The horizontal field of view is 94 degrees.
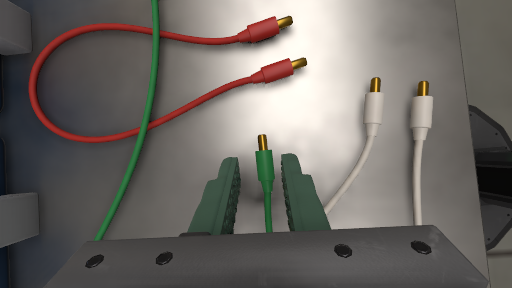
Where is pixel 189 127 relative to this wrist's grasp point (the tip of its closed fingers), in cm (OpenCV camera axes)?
(-6.5, -3.2, 5.8)

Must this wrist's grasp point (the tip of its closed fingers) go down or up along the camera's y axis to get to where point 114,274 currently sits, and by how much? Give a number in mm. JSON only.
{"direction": "down", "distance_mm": 19}

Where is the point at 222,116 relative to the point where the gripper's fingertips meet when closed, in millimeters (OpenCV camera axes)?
(-34, -42, 57)

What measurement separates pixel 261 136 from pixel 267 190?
0.047 m

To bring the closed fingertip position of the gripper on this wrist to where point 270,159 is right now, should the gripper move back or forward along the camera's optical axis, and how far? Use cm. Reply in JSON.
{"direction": "forward", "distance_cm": 4.0}

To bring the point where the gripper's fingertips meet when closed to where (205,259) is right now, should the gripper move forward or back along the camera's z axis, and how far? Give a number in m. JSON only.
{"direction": "back", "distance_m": 0.096}

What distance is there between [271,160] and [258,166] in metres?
0.012

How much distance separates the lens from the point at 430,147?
0.208 m

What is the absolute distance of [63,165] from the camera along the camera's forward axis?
22.7 centimetres

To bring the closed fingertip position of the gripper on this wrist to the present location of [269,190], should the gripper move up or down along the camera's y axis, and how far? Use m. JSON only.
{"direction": "down", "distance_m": 0.023}

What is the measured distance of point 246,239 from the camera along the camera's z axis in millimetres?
72

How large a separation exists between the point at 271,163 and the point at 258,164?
11mm

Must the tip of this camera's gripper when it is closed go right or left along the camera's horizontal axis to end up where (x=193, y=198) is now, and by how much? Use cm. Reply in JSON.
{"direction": "left", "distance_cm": 6.0}

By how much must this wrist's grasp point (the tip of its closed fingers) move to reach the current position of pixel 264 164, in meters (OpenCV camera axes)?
(0.004, 0.001, 0.038)

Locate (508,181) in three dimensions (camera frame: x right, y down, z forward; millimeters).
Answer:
(685, 102, 646)

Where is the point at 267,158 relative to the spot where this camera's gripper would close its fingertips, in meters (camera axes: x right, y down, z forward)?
(0.007, -0.004, 0.039)

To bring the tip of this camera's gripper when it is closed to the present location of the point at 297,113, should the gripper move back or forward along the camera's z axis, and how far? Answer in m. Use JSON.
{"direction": "forward", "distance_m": 0.053}

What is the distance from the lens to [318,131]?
0.703 feet

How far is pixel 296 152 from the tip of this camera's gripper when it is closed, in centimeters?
6.2

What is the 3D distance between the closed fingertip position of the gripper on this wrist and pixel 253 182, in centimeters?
5.6
